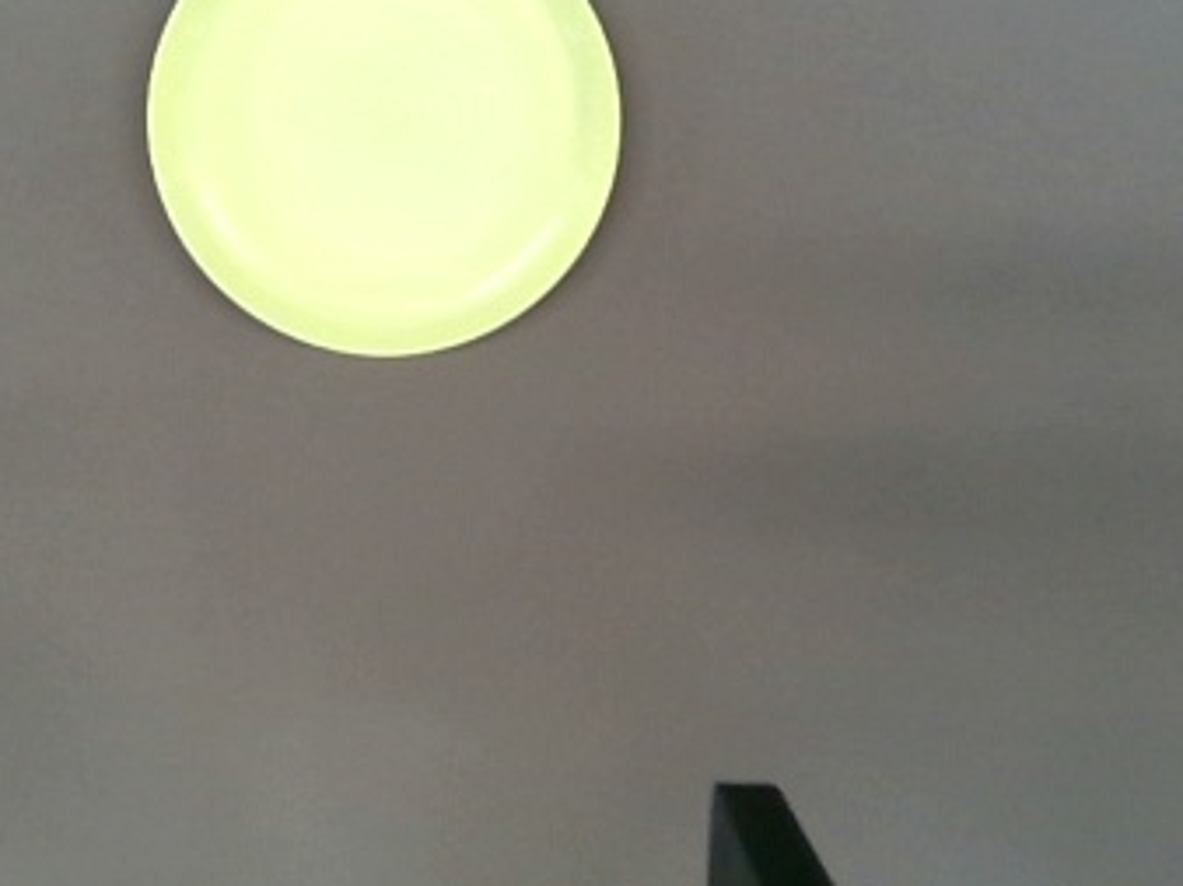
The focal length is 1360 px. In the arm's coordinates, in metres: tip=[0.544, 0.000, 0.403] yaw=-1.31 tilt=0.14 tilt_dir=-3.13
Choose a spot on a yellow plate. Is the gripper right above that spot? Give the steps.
Yellow plate: pixel (386, 117)
Where the gripper would land: (413, 223)
Gap right in the picture ~ -0.010 m
Gap up in the picture ~ 0.043 m
Picture right, in the arm's axes = (cos(yaw), sin(yaw)) = (cos(-1.31), sin(-1.31)) = (0.258, -0.966)
Picture up, in the arm's axes = (-sin(yaw), cos(yaw)) = (0.966, 0.258)
Move = gap right * picture right + gap up * picture up = -0.010 * (0.258, -0.966) + 0.043 * (0.966, 0.258) = (0.039, 0.021) m
New position = tip + move = (0.544, 0.000) + (0.039, 0.021) = (0.583, 0.021) m
Distance to move = sqrt(0.039**2 + 0.021**2) = 0.044 m
Lined up (within 0.02 m)? 0.044 >= 0.02, so no
